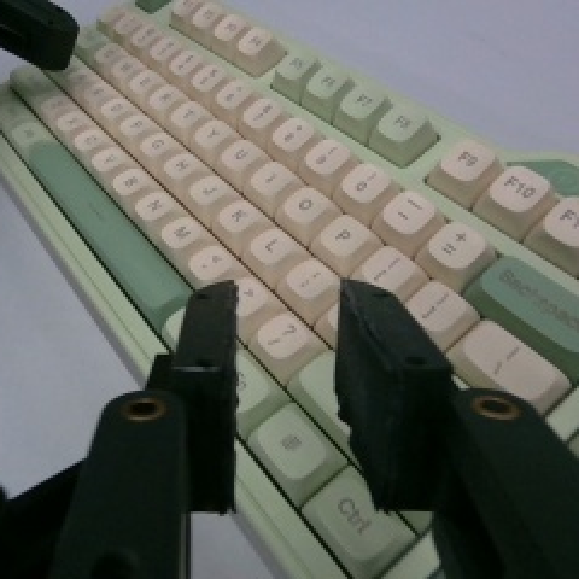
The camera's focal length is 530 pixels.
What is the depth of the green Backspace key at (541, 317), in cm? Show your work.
Actual span: about 1.8 cm
Edge pixels: (523, 342), (564, 288)
Span in the image = sqrt((564 - 523)^2 + (342 - 288)^2) = 68 px
Depth = focal length * actual span / span in the image = 530 * 1.8 / 68 = 14.0 cm
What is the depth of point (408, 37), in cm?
27.6
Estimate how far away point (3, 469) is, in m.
0.18
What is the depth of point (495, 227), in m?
0.16
